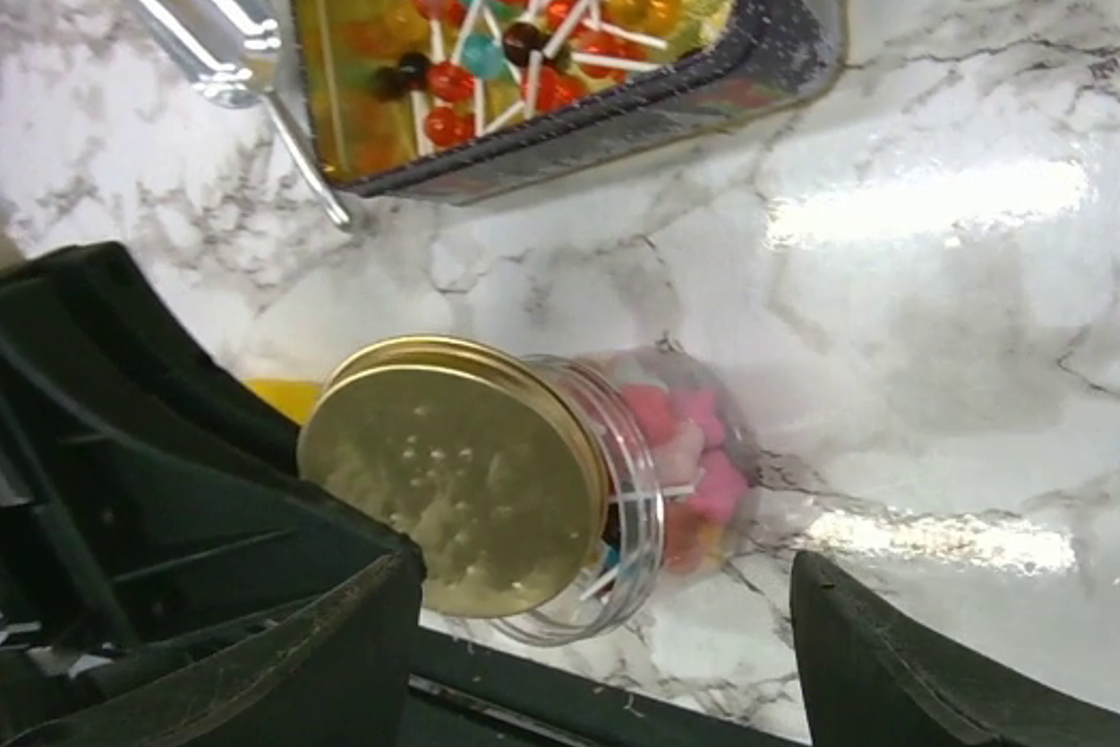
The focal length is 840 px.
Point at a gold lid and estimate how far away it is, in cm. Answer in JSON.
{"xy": [429, 432], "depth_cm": 21.1}
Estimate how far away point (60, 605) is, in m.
0.222
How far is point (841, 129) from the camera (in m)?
0.227
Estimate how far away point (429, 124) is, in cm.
29.8
